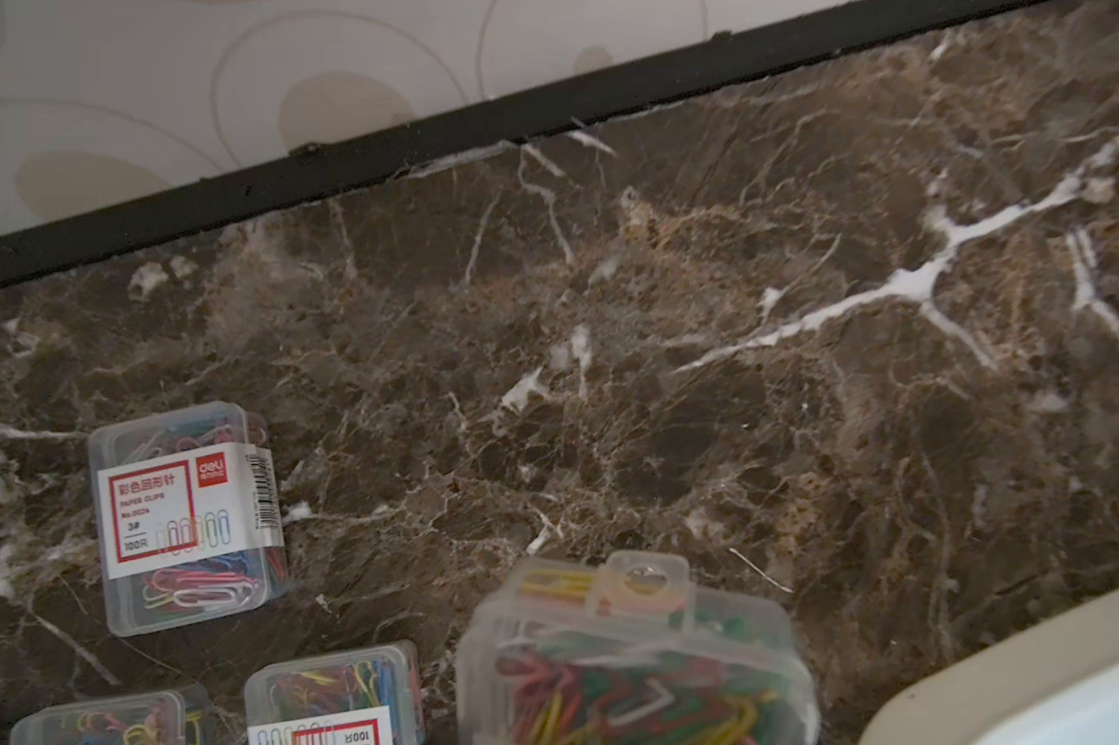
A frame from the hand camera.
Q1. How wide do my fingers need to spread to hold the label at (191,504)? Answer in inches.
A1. 1.4 inches.

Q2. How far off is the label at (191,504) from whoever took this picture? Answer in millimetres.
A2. 185 millimetres.

